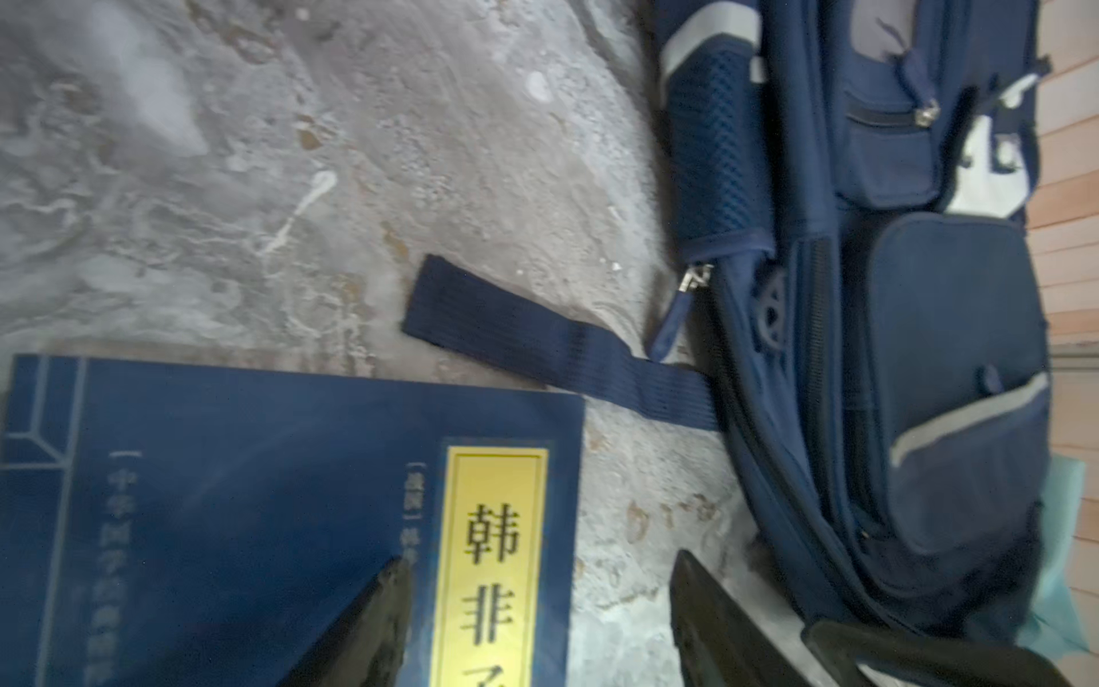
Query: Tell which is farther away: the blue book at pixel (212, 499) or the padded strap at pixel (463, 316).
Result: The padded strap is the more distant one.
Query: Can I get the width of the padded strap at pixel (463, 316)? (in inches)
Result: Somewhere near 1 in.
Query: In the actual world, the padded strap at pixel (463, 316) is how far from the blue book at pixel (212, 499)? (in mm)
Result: approx 78 mm
